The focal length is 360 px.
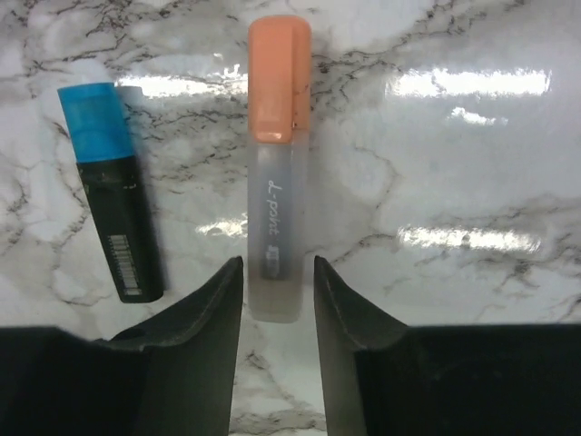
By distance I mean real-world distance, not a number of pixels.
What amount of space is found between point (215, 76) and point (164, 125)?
3.3 centimetres

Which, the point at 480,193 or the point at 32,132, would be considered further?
the point at 32,132

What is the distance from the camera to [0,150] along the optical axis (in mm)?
181

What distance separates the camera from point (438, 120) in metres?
0.15

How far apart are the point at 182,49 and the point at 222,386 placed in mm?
136

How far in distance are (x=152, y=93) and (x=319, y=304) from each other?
12.0 cm

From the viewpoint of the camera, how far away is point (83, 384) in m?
0.04

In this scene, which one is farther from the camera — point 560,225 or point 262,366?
point 262,366

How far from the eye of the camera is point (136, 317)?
196mm

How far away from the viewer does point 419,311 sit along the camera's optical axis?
0.17 meters

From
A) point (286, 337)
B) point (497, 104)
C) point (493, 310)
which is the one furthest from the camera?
point (286, 337)

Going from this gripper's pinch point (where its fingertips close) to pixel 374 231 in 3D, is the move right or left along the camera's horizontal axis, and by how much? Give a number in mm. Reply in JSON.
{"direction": "right", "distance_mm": 43}

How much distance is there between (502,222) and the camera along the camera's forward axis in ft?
0.51

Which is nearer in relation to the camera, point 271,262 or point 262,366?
point 271,262

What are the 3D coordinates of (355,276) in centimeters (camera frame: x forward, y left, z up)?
(17.1, -3.0, -2.7)

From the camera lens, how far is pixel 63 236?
0.19 metres

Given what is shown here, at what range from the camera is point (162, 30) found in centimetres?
15.3

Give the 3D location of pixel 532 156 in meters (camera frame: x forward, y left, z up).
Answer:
(0.145, -0.099, 0.026)

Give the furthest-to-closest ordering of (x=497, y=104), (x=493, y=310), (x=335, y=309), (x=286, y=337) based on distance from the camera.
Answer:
(x=286, y=337) > (x=493, y=310) > (x=497, y=104) > (x=335, y=309)

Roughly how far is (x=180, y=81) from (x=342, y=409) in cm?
14.6

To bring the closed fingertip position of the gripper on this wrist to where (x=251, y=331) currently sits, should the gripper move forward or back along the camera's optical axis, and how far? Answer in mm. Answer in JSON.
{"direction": "forward", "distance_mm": 39}

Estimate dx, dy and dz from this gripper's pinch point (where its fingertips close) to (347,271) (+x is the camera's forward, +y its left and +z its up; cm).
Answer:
(2.2, -3.2, -0.5)

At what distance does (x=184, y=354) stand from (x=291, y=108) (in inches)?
3.90

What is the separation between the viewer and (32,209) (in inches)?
7.39

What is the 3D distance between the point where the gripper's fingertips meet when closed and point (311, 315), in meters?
0.04

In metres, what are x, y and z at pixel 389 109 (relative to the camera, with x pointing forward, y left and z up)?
(0.148, -0.041, 0.046)

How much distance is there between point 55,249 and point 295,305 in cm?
13.7
